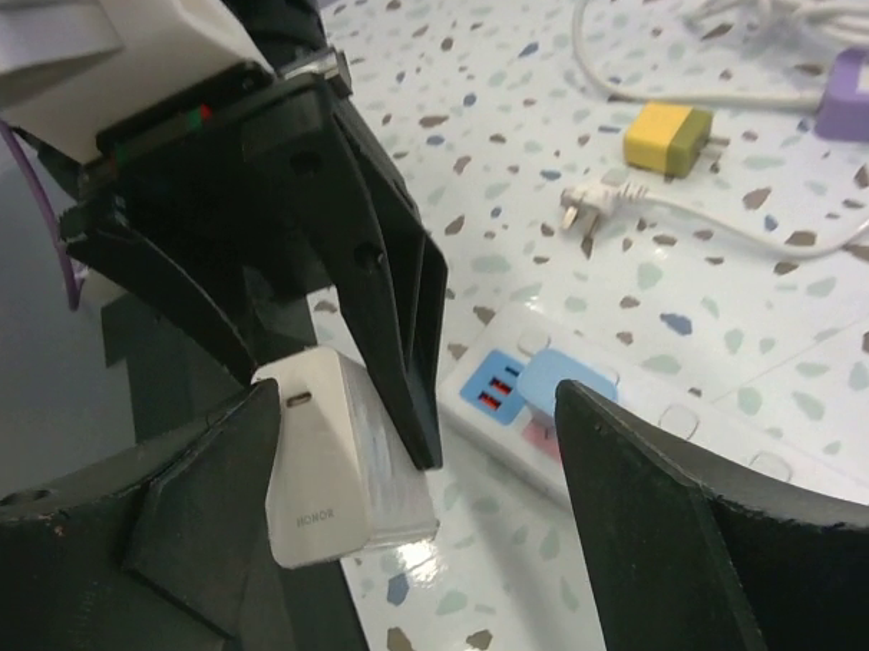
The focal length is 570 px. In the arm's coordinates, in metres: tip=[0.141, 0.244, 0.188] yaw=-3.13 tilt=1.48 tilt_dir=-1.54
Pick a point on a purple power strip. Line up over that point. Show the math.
Purple power strip: pixel (845, 105)
Going straight down, the gripper lands at: (520, 545)
Offset right in the image ≈ 0.226 m
Offset up in the image ≈ 0.228 m
Image right, in the arm's axes = (cos(yaw), sin(yaw)) = (cos(-3.13), sin(-3.13)) = (-1.000, -0.012)
Image up, in the arm's axes = (-sin(yaw), cos(yaw)) = (0.012, -1.000)
Move = offset right × image right + offset up × image up = 0.226 × (-1.000, -0.012) + 0.228 × (0.012, -1.000) = (-0.223, -0.231) m
Goal = tip + move = (0.141, 0.244) + (-0.223, -0.231) = (-0.082, 0.013) m
Length of the move = √((-0.223)² + (-0.231)²) = 0.321 m
Lined up before moving (within 0.02 m)? 0.321 ≥ 0.02, so no
